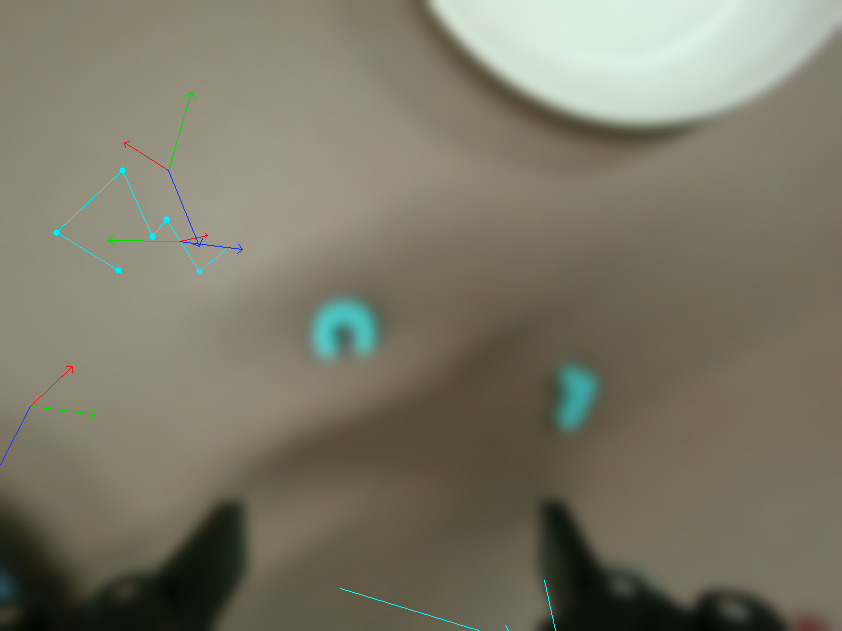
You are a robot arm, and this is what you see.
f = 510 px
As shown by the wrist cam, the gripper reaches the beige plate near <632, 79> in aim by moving up.
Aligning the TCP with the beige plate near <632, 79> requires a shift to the right.
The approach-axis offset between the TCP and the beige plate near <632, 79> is 51 mm.
